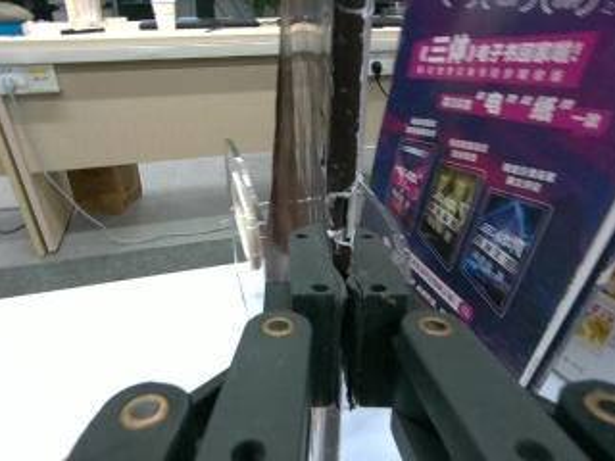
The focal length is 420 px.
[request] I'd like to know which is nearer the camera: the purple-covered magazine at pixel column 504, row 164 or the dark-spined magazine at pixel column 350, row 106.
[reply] The dark-spined magazine
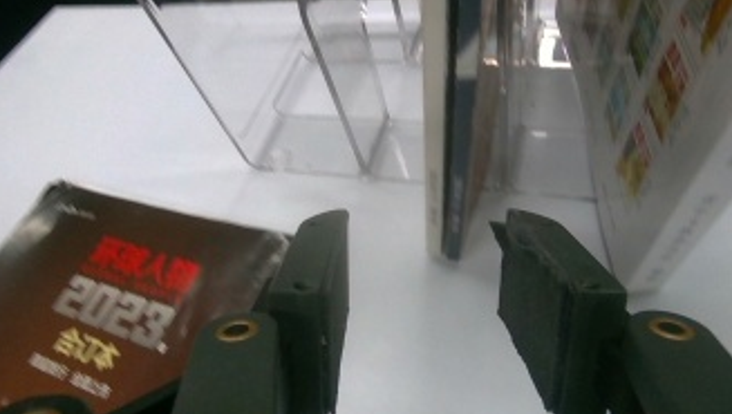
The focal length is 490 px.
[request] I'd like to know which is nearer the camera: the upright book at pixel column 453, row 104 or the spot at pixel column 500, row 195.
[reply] The upright book at pixel column 453, row 104
